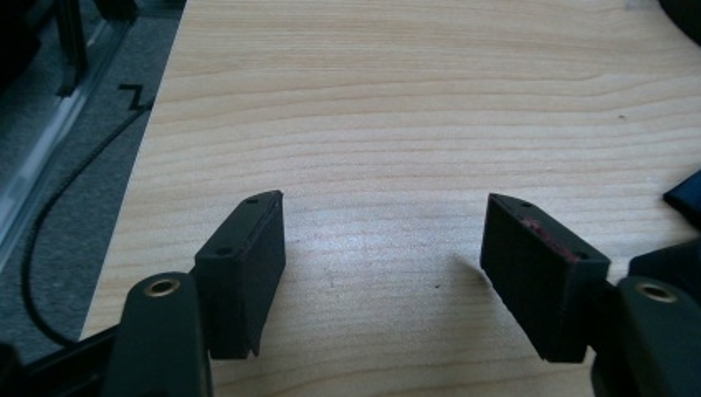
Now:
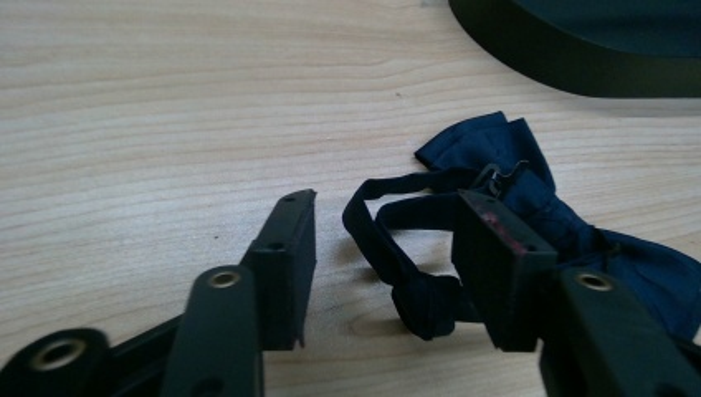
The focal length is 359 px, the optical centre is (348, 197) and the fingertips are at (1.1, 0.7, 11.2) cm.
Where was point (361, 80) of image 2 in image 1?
[572, 98]
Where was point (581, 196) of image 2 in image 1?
out of view
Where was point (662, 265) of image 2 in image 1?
out of view
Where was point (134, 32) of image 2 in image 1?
[317, 38]
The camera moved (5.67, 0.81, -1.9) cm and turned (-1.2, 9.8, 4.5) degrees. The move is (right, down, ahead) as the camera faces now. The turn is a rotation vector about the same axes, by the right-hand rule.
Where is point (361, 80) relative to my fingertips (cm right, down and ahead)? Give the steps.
Match in image 1: (572, 98)
Lens distortion: small
With the camera's turn undone = (572, 98) rotated by (1.2, -9.8, -4.5) degrees = (488, 85)
Parallax in x = 488 - 361 = 127 px
Pixels from centre = 488 - 348 = 140 px
Depth = (focal length * move right - pixels from centre * move ahead) / parallax = (359 * 5.67 - 140 * (-1.9)) / 127 = (2035.53 - (-266)) / 127 = 2301.53 / 127 = 18.1 cm
Right of the camera = (x - centre x) * depth / focal length = (361 - 348) * 18.1 / 359 = 0.7 cm
Down from the camera = (y - centre y) * depth / focal length = (80 - 197) * 18.1 / 359 = -5.9 cm
From the fingertips = (right, down, depth) - fingertips = (0.7, -5.9, 18.1) - (1.1, 0.7, 11.2) = (-0.4, -6.6, 6.9) cm
If I closed now, would that point be between the fingertips? no
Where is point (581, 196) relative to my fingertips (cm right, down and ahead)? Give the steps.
Match in image 1: out of view, so can't triangulate
Depth ≈ 16.4 cm
Right of the camera = (x - centre x) * depth / focal length = (581 - 348) * 16.4 / 359 = 10.6 cm
Down from the camera = (y - centre y) * depth / focal length = (196 - 197) * 16.4 / 359 = 0.0 cm
From the fingertips = (right, down, depth) - fingertips = (10.6, 0.0, 16.4) - (1.1, 0.7, 11.2) = (9.5, -0.7, 5.2) cm
If I closed now, would that point be between the fingertips? no
